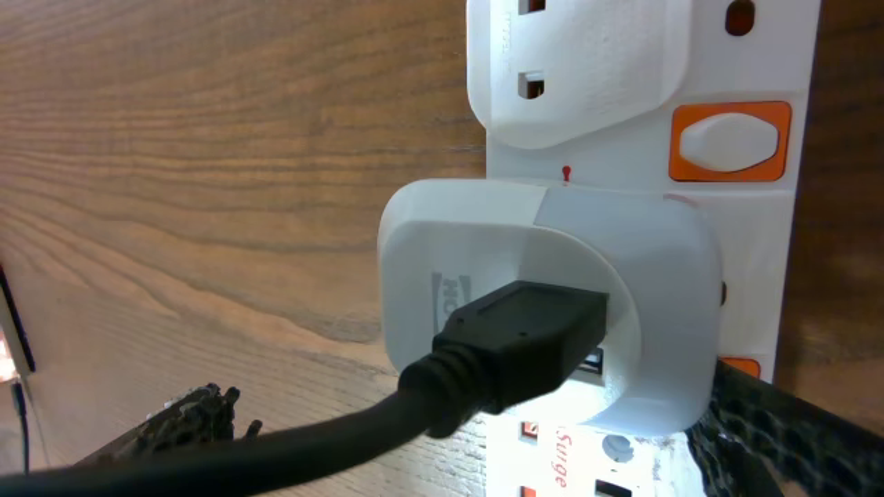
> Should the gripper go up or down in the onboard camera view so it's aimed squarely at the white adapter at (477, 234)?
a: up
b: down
a
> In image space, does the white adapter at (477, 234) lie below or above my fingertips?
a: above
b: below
a
